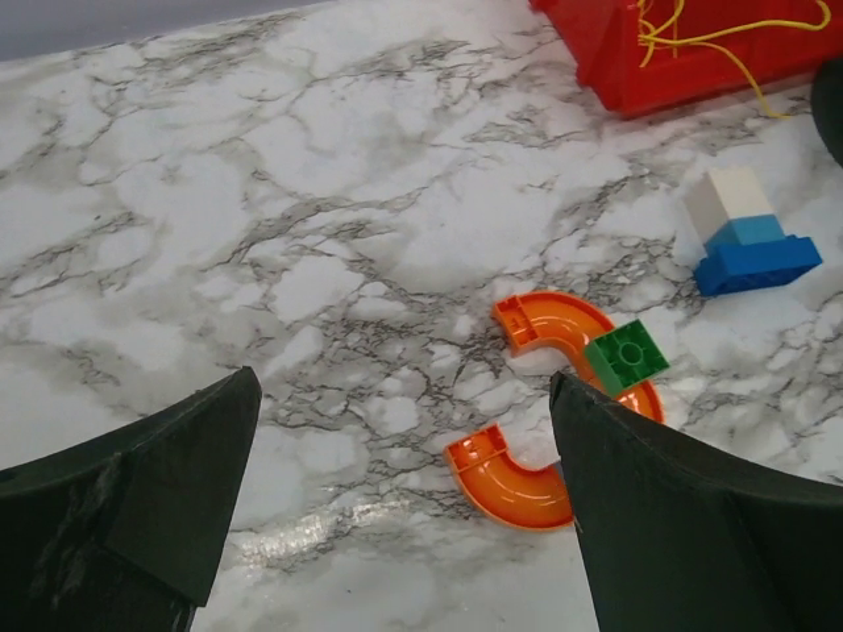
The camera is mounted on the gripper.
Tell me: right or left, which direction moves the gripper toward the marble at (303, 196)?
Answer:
Left
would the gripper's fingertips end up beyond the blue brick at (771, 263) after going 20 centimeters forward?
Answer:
Yes
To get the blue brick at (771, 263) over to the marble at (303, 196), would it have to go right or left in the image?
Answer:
Left
